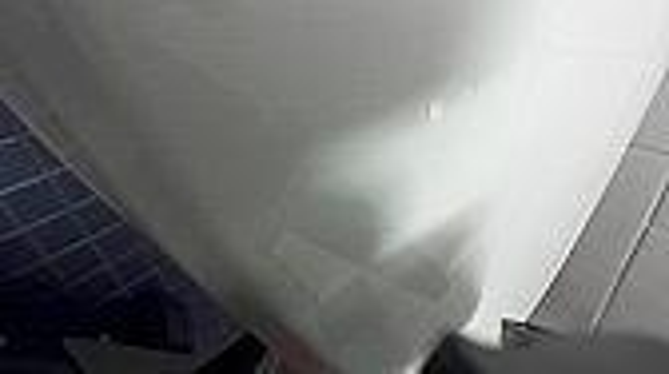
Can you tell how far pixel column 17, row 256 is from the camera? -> Somewhere near 423 mm.
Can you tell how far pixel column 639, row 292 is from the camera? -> Somewhere near 406 mm.
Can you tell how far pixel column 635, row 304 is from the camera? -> Somewhere near 413 mm.
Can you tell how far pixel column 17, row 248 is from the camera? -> Somewhere near 421 mm.
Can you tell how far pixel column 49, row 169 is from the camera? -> Somewhere near 421 mm.
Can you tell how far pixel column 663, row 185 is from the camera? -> Somewhere near 349 mm.
